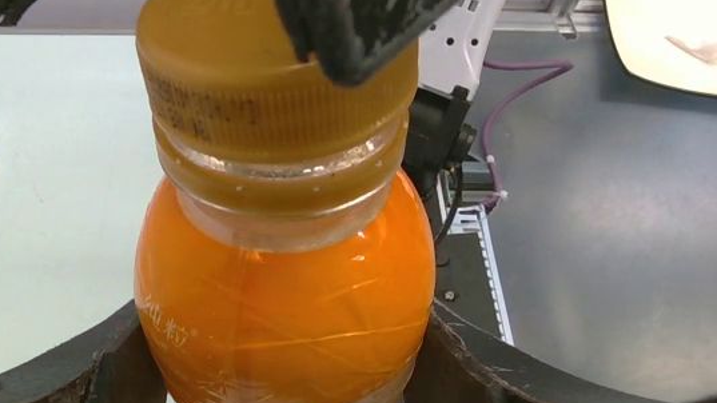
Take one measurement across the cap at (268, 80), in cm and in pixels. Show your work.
Actual span ≈ 3.6 cm
Opposite edges: (146, 80), (417, 80)
Span in pixels = 417 − 146 = 271 px
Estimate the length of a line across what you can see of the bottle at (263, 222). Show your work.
Actual span ≈ 5.4 cm
Opposite edges: (145, 222), (428, 223)
Span in pixels = √((428 − 145)² + (223 − 222)²) = 283 px
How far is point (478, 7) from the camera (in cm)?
38.5
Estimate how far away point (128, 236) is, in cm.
52.0
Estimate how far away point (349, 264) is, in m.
0.086
